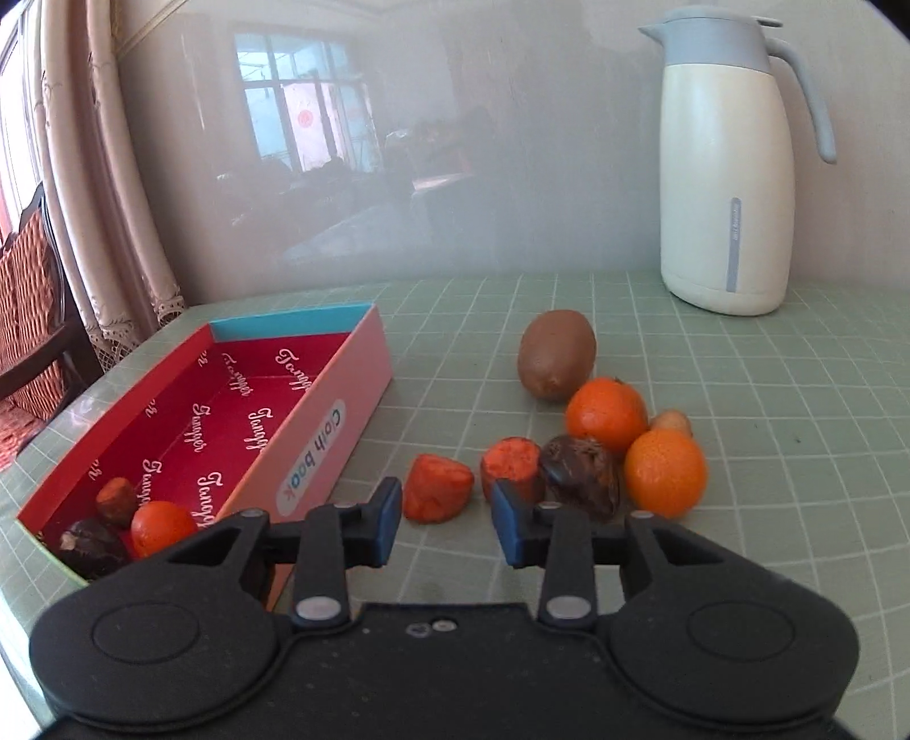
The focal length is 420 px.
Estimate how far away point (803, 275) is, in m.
0.331
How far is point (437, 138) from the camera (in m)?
0.400
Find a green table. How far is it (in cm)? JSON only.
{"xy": [797, 399], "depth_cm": 19.7}
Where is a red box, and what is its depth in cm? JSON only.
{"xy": [319, 422], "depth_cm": 20.2}
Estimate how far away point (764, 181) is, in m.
0.220
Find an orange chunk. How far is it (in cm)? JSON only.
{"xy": [437, 494], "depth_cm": 18.1}
